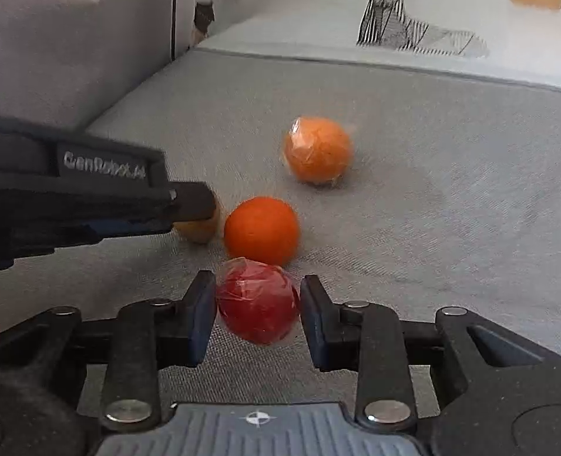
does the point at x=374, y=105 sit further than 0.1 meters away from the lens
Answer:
yes
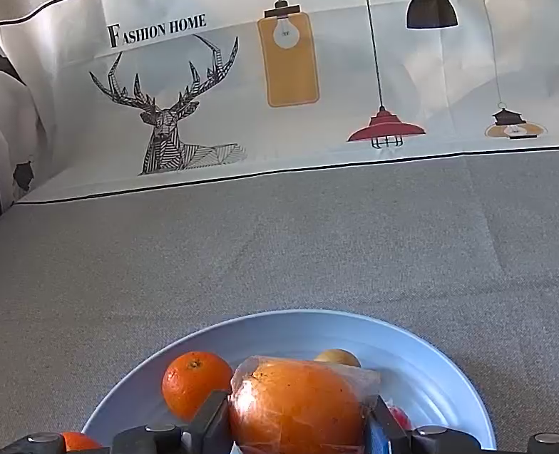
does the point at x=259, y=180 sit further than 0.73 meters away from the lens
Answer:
no
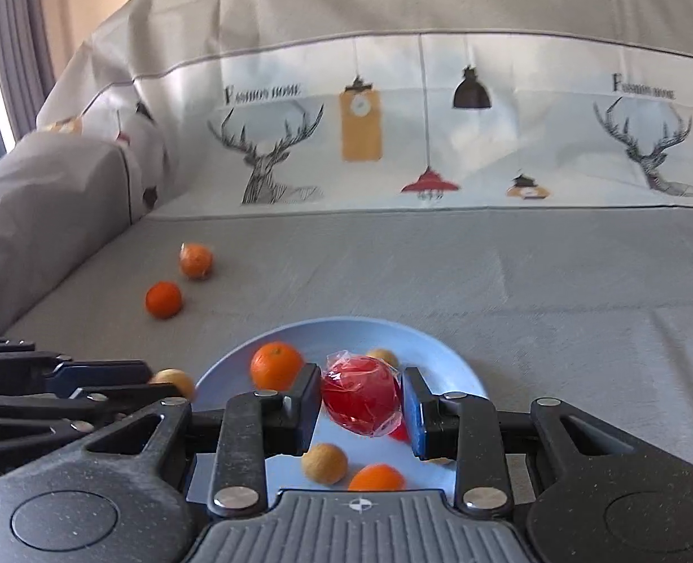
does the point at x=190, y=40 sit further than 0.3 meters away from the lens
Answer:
yes
